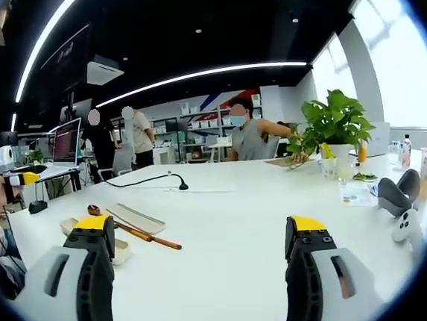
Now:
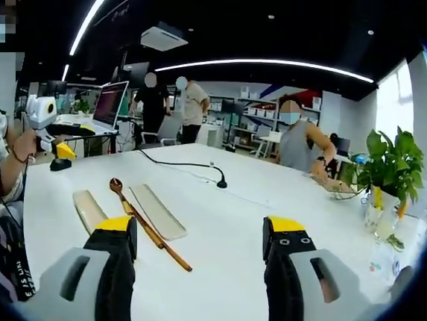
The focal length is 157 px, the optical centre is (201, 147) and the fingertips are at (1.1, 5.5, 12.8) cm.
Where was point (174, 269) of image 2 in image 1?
[164, 252]
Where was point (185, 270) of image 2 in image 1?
[175, 249]
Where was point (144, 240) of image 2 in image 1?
[133, 239]
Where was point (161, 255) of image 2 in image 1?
[150, 246]
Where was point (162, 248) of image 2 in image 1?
[151, 241]
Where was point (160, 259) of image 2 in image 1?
[150, 248]
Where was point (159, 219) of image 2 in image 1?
[141, 223]
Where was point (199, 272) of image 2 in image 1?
[187, 247]
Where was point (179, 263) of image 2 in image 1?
[168, 246]
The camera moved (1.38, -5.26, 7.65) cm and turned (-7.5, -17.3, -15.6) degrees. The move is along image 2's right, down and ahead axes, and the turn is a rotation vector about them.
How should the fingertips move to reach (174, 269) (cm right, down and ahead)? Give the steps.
Same point in image 1: (164, 252)
Lens distortion: too large to triangulate
Estimated depth ≈ 19.0 cm
Right of the camera ≈ -4.3 cm
Down from the camera ≈ 19.2 cm
From the fingertips = (right, down, depth) − fingertips = (-4.3, 19.2, 19.0) − (1.1, 5.5, 12.8) = (-5.4, 13.7, 6.2) cm
Between the fingers? no
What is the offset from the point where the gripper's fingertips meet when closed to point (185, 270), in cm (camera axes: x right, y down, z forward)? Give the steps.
Same point in image 1: (175, 249)
Lens distortion: too large to triangulate
Estimated depth ≈ 19.3 cm
Right of the camera ≈ -2.6 cm
Down from the camera ≈ 19.5 cm
From the fingertips = (right, down, depth) − fingertips = (-2.6, 19.5, 19.3) − (1.1, 5.5, 12.8) = (-3.7, 14.0, 6.5) cm
Between the fingers? no
